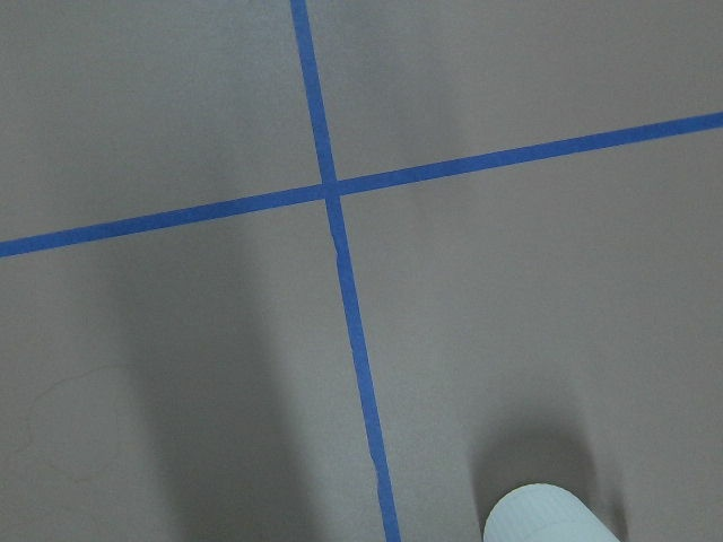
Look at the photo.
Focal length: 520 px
Guess how far the spot at pixel x=229, y=370 is from the lens. (Unit: inches) -> 13.8
Distance from the spot at pixel x=630, y=314 to the spot at pixel x=594, y=105? (Unit: inches) -> 5.6
How far into the scene is the spot at pixel x=630, y=314, counting from the camera? (Unit: inches) -> 14.0
need distance the spot at pixel x=616, y=519 to the spot at pixel x=375, y=234
(Unit: inches) -> 10.2
what is distance between the spot at pixel x=244, y=482 and the spot at pixel x=229, y=370
(Unit: inches) -> 3.0
Need depth of the spot at pixel x=244, y=482 from the camera. (Unit: inches) -> 14.0
Distance of the spot at pixel x=375, y=234 from the lens? (Unit: inches) -> 13.8
